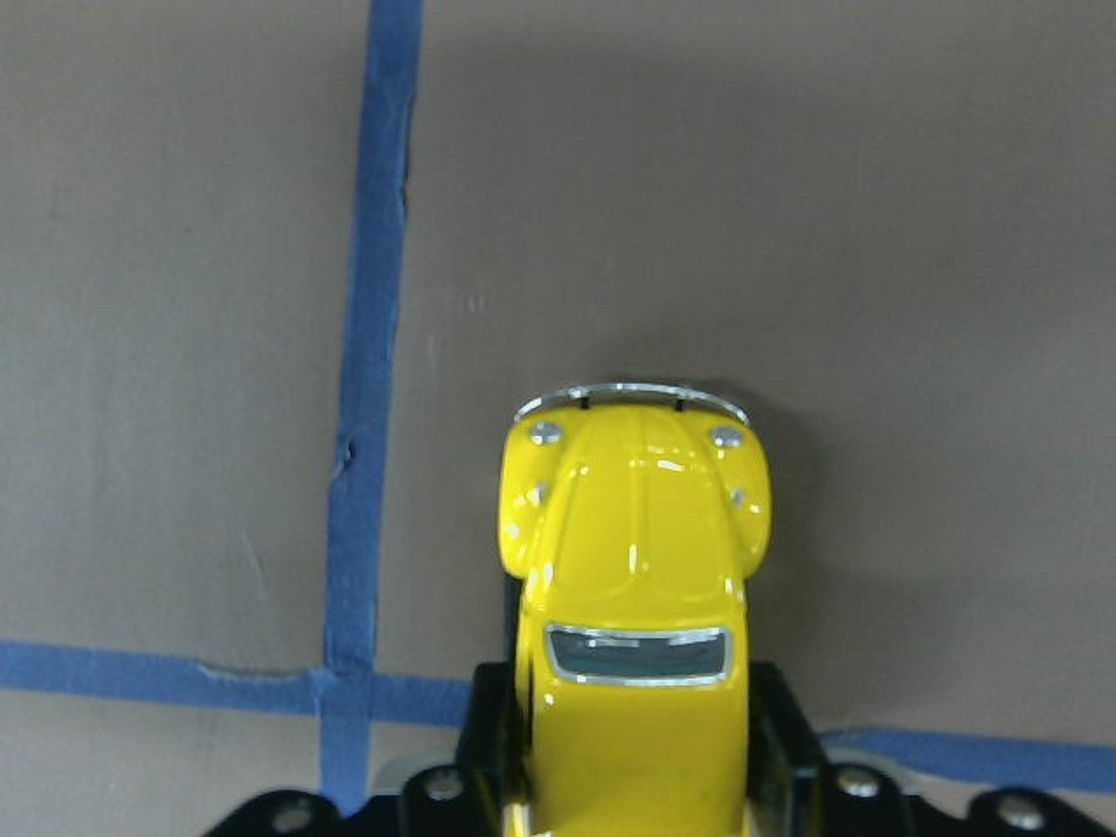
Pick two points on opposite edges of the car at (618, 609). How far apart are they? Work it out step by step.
True size ≈ 3.9 cm
Edges: (515, 609), (745, 609)
Size in pixels = 745 − 515 = 230 px
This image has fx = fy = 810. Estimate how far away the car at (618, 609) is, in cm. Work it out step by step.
Depth = focal length × true size / size in pixels = 810 × 3.9 / 230 = 13.7 cm
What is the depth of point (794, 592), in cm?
16.4
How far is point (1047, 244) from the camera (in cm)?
15.9
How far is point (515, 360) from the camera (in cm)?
16.0
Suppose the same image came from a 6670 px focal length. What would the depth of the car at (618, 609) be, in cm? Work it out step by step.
Depth = focal length × true size / size in pixels = 6670 × 3.9 / 230 = 113.1 cm
